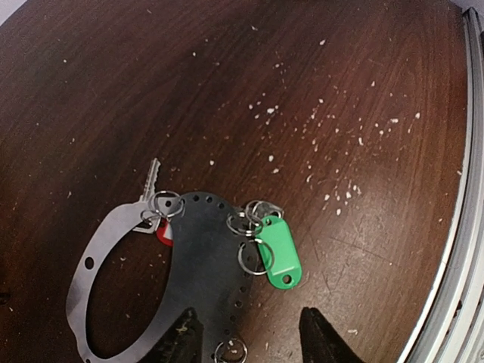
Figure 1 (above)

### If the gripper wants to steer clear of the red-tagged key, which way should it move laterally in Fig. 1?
right

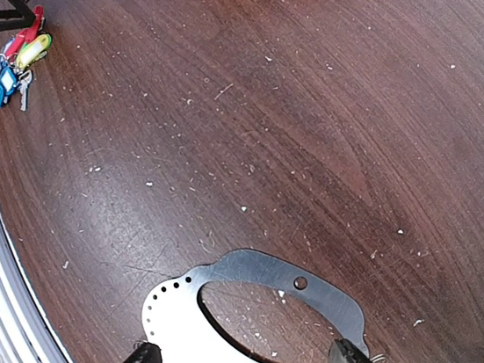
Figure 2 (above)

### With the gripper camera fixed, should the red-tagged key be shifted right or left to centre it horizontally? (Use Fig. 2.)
right

